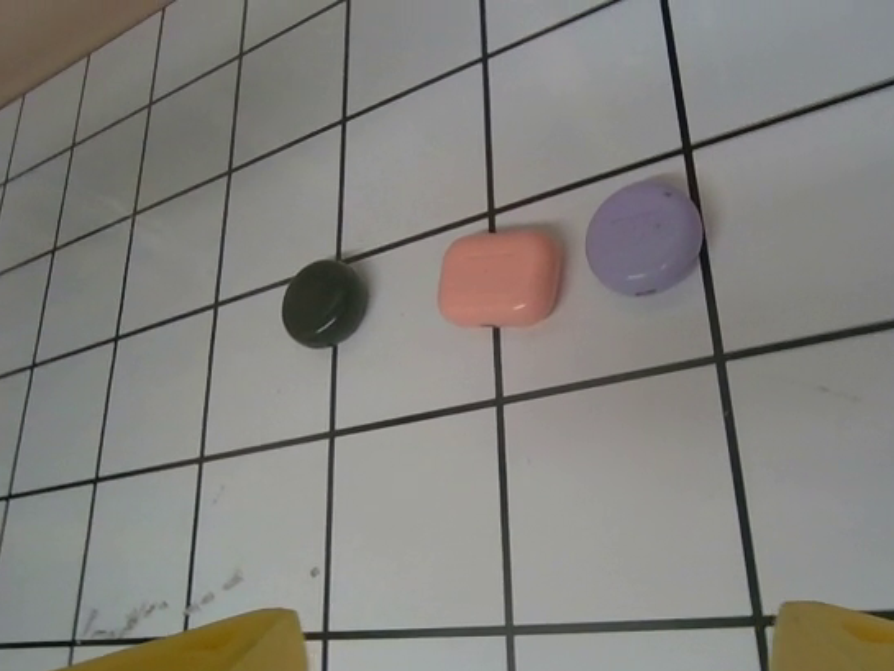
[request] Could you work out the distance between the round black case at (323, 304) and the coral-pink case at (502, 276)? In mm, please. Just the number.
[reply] 106
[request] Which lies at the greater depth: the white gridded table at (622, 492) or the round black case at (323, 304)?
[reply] round black case
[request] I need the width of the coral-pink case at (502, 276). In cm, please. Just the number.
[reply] 6.0
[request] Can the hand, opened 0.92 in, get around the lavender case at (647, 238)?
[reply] no
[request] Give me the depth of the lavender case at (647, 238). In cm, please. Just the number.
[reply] 26.4
